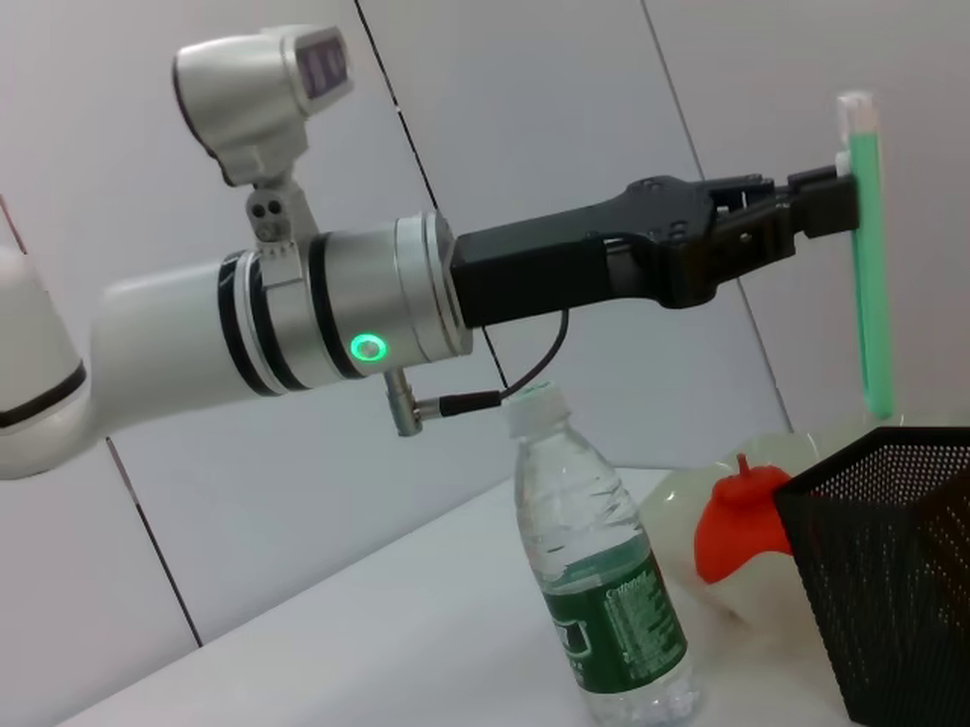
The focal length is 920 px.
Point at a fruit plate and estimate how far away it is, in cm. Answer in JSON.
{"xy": [788, 452], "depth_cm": 62.4}
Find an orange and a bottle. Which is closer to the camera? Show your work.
Orange: pixel (737, 524), depth ≈ 52.8 cm
Bottle: pixel (600, 582), depth ≈ 43.4 cm
Compare the depths: 43.4 < 52.8
Answer: bottle
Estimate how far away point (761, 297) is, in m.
0.675
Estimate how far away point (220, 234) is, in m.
0.914
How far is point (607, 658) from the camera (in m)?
0.440
